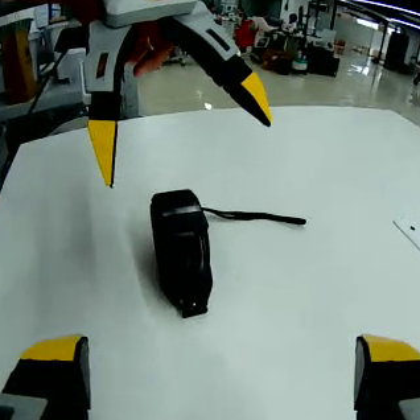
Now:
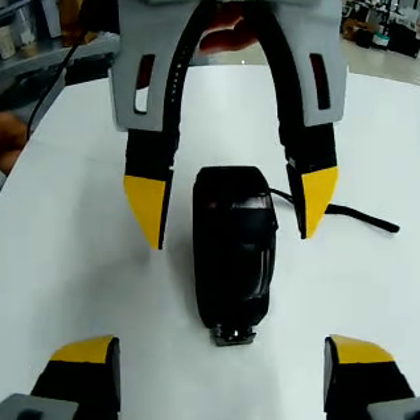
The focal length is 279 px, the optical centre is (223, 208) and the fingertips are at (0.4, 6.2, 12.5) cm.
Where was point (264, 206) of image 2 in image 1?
[197, 210]
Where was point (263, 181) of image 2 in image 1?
[196, 199]
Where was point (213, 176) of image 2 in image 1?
[162, 197]
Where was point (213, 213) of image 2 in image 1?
[165, 219]
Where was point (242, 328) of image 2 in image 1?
[198, 301]
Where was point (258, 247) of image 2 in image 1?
[196, 234]
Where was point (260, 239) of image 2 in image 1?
[197, 229]
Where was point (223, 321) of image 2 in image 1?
[183, 299]
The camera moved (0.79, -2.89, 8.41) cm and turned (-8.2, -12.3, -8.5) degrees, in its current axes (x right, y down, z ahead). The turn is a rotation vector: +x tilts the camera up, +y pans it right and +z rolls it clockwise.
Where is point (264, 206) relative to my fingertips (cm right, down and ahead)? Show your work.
Match in image 1: (197, 210)
Lens distortion: small
With the camera's turn undone = (197, 210) rotated by (8.2, 12.3, 8.5) degrees = (260, 170)
Disparity in y = 170 - 206 = -36 px
Pixels from centre = 170 - 208 = -38 px
Depth = (focal length · move down - pixels from centre · move ahead) / disparity = (279 · (-2.89) - (-38) · 8.41) / (-36) = (-806.31 - (-319.58)) / (-36) = -486.73 / (-36) = 13.5 cm
Right of the camera = (x - centre x) · depth / focal length = (264 - 223) · 13.5 / 279 = 2.0 cm
Down from the camera = (y - centre y) · depth / focal length = (206 - 208) · 13.5 / 279 = -0.1 cm
From the fingertips = (right, down, depth) - fingertips = (2.0, -0.1, 13.5) - (0.4, 6.2, 12.5) = (1.6, -6.3, 1.0) cm
Is that point where the fingertips would close? no
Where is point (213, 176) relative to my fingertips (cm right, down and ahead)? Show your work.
Match in image 1: (162, 197)
Lens distortion: small
With the camera's turn undone = (162, 197) rotated by (8.2, 12.3, 8.5) degrees = (227, 153)
Disparity in y = 153 - 176 = -23 px
Pixels from centre = 153 - 208 = -55 px
Depth = (focal length · move down - pixels from centre · move ahead) / disparity = (279 · (-2.89) - (-55) · 8.41) / (-23) = (-806.31 - (-462.55)) / (-23) = -343.76 / (-23) = 14.9 cm
Right of the camera = (x - centre x) · depth / focal length = (213 - 223) · 14.9 / 279 = -0.5 cm
Down from the camera = (y - centre y) · depth / focal length = (176 - 208) · 14.9 / 279 = -1.7 cm
From the fingertips = (right, down, depth) - fingertips = (-0.5, -1.7, 14.9) - (0.4, 6.2, 12.5) = (-0.9, -7.9, 2.4) cm
Is that point where the fingertips would close? no
